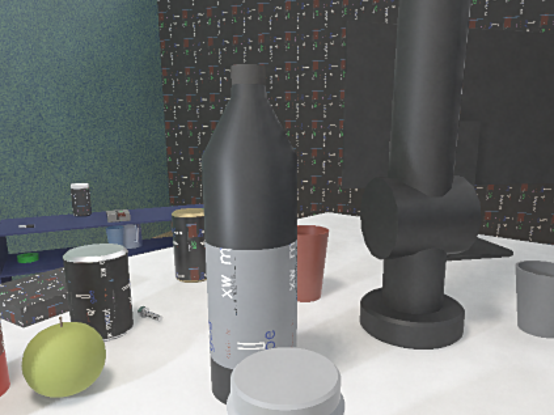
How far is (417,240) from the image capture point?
1.596 feet

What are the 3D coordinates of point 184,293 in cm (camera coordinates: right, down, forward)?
(-15.0, 14.1, 69.0)

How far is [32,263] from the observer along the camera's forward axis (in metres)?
1.478

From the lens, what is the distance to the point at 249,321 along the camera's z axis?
378 millimetres

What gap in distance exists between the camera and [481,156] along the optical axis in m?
0.917

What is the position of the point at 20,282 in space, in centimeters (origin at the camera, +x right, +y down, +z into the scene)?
(-39.5, 11.7, 66.8)

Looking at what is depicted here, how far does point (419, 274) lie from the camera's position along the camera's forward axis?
50.8 centimetres

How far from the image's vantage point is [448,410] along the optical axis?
385 mm

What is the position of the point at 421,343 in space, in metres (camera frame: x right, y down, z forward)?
(0.172, 0.162, 0.493)

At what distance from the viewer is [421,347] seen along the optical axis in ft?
1.620

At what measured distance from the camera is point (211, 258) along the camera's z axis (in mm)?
386

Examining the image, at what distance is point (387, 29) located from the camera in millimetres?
836
